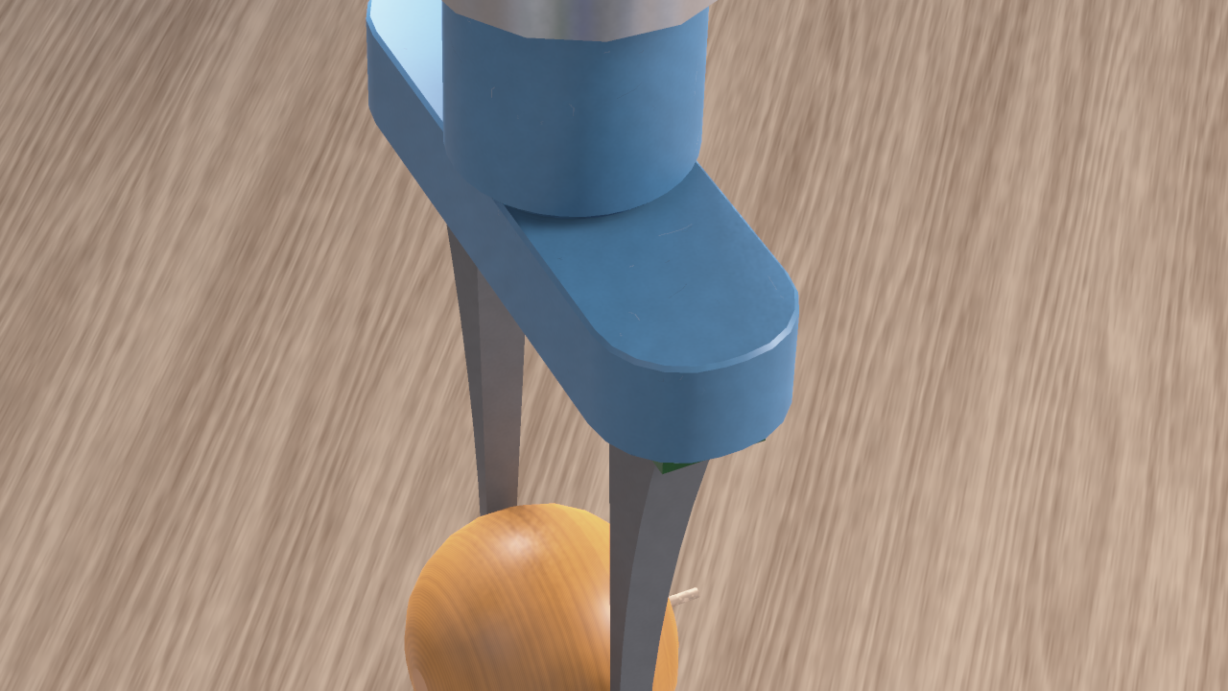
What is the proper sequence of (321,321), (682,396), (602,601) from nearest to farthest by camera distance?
(682,396) → (602,601) → (321,321)

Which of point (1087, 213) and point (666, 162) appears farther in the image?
point (1087, 213)

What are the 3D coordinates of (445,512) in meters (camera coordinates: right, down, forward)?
(-0.101, 0.100, 1.977)

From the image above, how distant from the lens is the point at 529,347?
2091 mm

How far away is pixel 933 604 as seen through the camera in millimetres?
1924

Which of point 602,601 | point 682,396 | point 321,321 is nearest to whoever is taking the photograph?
point 682,396

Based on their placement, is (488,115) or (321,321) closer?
(488,115)

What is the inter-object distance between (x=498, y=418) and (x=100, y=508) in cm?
126.2

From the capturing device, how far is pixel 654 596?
69.7 centimetres

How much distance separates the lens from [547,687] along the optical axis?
0.72m

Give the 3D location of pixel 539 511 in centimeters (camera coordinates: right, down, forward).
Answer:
(-1.7, 3.7, 74.7)

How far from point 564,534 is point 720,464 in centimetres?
127.6

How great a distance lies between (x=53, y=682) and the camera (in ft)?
6.14

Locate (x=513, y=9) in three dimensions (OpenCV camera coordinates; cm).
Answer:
(-1.8, -6.1, 60.1)

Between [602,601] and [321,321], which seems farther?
[321,321]

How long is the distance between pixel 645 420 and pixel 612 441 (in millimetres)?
11

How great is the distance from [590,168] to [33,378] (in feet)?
4.85

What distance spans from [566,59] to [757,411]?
7.6 centimetres

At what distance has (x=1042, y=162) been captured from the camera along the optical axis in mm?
2239

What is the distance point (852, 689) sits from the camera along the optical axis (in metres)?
1.87

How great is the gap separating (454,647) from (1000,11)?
66.92 inches

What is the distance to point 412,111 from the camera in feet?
2.23

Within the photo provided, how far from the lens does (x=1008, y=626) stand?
1911 millimetres
